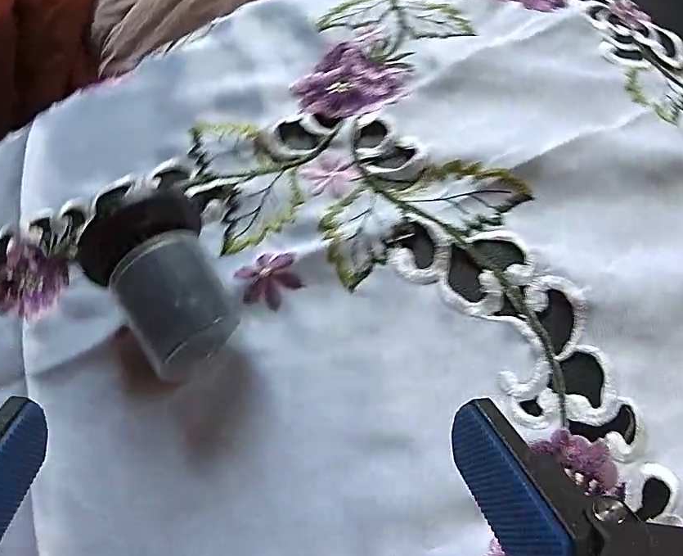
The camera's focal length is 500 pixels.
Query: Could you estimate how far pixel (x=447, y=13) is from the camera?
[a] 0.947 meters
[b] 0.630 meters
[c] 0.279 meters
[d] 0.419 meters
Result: c
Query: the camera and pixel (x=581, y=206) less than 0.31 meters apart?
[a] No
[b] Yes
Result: b
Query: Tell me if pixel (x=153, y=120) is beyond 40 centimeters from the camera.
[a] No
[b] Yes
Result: a
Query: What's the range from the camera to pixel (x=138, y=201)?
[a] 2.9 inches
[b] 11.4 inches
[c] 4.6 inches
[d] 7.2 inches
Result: d
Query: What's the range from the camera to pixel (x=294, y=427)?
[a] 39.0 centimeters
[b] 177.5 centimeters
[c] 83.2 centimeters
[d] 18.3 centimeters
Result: d
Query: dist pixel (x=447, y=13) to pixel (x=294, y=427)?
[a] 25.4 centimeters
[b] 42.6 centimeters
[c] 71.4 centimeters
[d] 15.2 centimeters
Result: a
